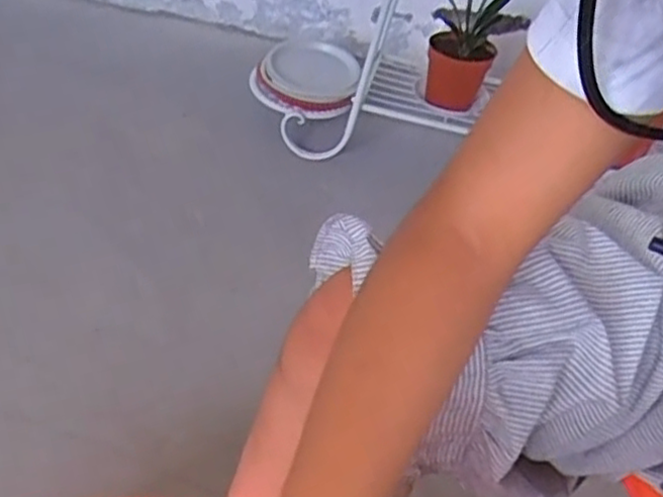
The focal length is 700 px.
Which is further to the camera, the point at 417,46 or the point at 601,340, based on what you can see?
the point at 417,46

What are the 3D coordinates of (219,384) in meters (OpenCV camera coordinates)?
(-0.145, 0.176, 0.899)

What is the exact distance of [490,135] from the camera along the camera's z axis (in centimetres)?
33.7

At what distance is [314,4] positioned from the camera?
4.751 ft

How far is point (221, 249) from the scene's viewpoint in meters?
1.13

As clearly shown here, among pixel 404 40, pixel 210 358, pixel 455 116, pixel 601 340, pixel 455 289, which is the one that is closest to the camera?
pixel 455 289

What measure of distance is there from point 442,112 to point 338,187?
0.736ft

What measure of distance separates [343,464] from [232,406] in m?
0.63

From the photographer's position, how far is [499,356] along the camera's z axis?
0.40 m

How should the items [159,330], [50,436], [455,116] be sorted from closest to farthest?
[50,436] → [159,330] → [455,116]

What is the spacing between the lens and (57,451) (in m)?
0.81

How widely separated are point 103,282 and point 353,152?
19.50 inches

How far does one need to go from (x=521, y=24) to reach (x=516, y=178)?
1.22m

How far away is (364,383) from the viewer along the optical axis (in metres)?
0.31

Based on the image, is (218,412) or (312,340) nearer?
(312,340)

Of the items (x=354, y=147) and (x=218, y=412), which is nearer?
(x=218, y=412)

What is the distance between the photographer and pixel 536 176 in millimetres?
326

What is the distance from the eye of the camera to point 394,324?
32.1 centimetres

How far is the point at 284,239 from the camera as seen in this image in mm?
1179

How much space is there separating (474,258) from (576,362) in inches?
5.06

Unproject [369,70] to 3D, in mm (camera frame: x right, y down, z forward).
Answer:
(63, -301, 1182)

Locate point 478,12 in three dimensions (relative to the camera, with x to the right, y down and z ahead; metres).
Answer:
(0.238, -0.383, 1.148)

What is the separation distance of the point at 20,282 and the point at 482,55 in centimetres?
81.8
